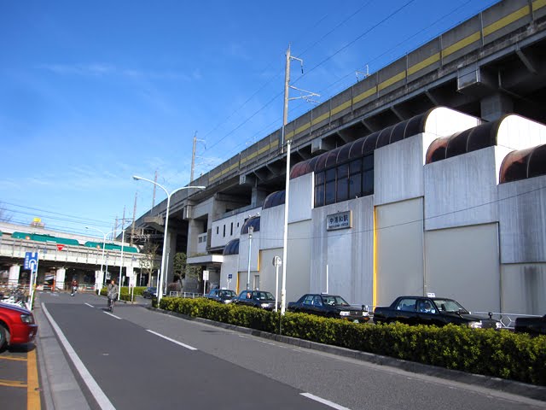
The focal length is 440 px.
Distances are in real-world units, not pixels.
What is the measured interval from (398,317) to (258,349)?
530cm

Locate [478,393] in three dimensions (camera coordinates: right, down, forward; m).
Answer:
(3.66, 3.36, 7.91)

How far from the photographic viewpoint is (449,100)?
2905 cm

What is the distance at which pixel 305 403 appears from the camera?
6578 mm

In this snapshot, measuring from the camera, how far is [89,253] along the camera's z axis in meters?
72.4

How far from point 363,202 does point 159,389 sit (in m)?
19.6

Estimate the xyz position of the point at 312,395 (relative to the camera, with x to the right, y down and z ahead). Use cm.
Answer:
(63, 305, 709)

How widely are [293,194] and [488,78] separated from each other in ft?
46.4

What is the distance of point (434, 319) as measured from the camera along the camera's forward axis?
13891 mm

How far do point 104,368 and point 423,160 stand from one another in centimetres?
1815

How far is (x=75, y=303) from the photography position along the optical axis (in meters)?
33.2

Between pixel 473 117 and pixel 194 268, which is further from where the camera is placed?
pixel 194 268

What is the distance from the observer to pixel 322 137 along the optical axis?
38688 millimetres

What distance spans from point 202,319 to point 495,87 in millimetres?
21211

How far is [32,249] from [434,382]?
65943mm

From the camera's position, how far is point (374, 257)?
24141 mm

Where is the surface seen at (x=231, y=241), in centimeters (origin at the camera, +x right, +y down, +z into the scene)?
(-428, 375, 4575)

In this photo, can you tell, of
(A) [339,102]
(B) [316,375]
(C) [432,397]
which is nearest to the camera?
(C) [432,397]

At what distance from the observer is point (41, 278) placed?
74125 millimetres

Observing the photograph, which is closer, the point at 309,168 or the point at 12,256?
the point at 309,168

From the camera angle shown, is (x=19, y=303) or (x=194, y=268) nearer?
(x=19, y=303)

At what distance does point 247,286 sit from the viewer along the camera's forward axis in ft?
118

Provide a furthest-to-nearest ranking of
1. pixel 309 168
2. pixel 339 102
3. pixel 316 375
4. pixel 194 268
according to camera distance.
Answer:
pixel 194 268 → pixel 339 102 → pixel 309 168 → pixel 316 375
